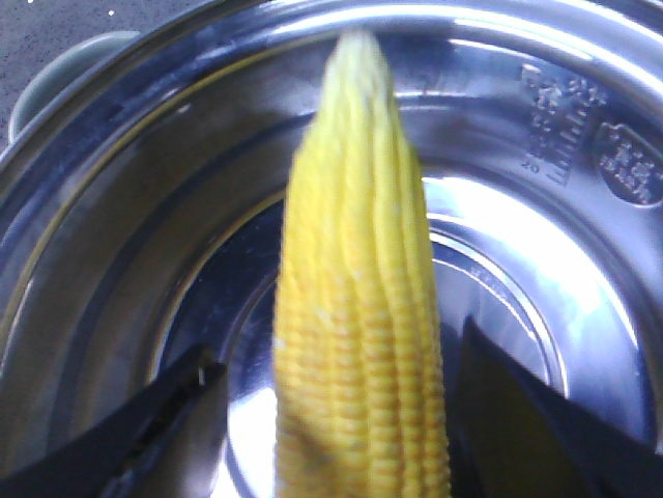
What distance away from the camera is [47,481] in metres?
0.066

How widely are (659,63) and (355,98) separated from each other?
0.255 feet

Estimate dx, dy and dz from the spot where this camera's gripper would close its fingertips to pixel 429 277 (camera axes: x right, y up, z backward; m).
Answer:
(0.020, 0.023, -0.001)

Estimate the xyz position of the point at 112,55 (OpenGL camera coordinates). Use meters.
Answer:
(-0.069, 0.058, -0.165)

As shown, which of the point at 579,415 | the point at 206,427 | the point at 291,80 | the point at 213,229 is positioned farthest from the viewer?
the point at 213,229

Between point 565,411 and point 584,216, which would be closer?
point 565,411

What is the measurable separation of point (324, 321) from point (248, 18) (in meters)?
0.108

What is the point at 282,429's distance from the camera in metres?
0.114

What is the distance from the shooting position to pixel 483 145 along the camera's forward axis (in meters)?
0.177

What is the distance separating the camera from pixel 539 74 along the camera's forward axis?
15.2 cm

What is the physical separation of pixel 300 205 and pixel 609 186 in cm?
9.7

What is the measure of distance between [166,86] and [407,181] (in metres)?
0.096

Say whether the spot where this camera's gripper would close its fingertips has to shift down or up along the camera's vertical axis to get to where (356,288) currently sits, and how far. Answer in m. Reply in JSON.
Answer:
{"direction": "up", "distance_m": 0.021}

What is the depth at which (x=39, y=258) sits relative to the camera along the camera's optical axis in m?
0.158

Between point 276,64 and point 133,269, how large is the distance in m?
0.088

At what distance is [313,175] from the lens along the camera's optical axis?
0.118 meters

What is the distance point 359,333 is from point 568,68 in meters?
0.098

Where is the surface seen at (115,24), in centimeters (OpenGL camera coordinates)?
(-15.8, 15.7, -38.1)

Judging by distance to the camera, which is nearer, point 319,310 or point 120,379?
point 319,310

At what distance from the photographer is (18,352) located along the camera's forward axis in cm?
15.3

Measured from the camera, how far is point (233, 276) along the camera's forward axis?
208 mm

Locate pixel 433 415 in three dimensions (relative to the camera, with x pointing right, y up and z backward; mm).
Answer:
(23, -39, -111)

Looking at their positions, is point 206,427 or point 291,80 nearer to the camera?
point 206,427

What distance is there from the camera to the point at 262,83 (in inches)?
6.91

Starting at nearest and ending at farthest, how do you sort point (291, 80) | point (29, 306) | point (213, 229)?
point (29, 306) < point (291, 80) < point (213, 229)

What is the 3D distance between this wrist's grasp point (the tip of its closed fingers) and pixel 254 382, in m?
0.090

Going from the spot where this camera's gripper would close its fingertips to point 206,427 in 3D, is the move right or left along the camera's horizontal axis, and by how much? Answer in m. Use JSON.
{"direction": "left", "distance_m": 0.028}
